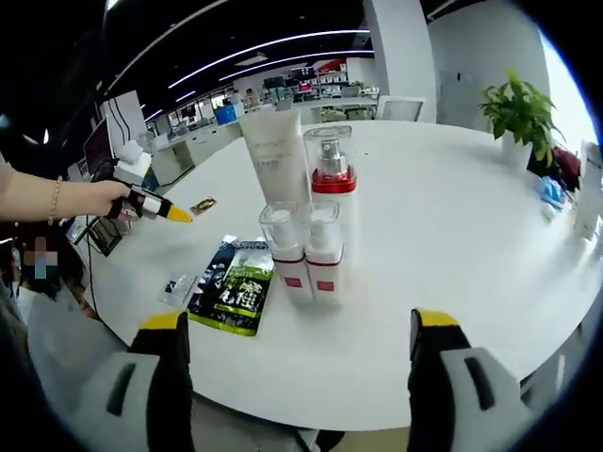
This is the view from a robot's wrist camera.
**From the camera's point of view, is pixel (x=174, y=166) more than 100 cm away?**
yep

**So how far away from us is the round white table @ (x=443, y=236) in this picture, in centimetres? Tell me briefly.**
The round white table @ (x=443, y=236) sits about 23.7 cm away.

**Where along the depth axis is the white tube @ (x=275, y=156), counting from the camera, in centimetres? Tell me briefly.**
The white tube @ (x=275, y=156) sits about 16.3 cm away.

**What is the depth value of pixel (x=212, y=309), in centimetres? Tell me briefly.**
21.8 cm or so.

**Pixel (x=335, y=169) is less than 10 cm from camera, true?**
nope

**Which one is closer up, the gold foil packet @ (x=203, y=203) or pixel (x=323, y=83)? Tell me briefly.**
Going with the gold foil packet @ (x=203, y=203).

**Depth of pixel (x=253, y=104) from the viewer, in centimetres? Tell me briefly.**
Estimated at 474.2 cm.

